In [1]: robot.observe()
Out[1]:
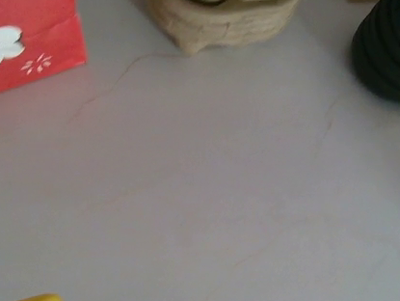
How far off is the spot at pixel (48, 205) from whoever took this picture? 243 millimetres
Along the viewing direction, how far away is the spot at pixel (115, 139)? 266 millimetres
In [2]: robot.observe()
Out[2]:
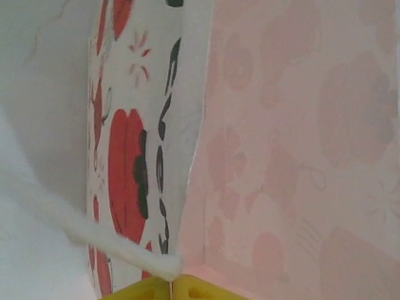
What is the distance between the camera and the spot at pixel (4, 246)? 295 millimetres
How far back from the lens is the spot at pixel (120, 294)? 78 millimetres
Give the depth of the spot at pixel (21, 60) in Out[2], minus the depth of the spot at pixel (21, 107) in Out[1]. 41 millimetres
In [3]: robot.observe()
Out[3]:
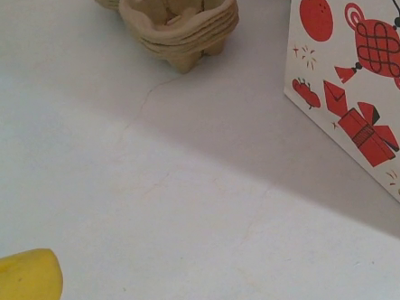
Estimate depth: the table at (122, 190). 320 millimetres
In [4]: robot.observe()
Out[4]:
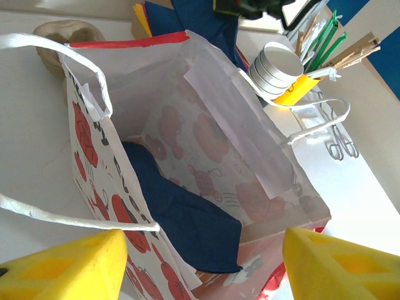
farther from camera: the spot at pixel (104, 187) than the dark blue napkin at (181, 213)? nope
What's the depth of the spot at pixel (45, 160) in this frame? 371 millimetres
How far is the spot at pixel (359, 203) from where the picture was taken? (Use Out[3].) 276 millimetres
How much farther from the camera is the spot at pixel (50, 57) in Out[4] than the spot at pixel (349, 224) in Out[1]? 109 millimetres
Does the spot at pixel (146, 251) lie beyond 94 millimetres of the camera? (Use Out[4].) yep
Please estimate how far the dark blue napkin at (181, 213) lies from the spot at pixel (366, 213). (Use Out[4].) 533 millimetres
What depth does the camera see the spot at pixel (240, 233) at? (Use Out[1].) 256 millimetres
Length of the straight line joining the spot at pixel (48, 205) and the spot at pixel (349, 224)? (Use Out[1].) 209 millimetres
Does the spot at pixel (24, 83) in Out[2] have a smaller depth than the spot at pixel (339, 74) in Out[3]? nope
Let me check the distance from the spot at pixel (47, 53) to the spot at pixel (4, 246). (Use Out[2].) 167 millimetres
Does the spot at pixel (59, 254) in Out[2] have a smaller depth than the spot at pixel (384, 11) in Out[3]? nope
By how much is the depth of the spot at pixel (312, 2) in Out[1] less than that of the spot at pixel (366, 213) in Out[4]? 233 millimetres
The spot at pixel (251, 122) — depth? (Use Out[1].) 289 millimetres
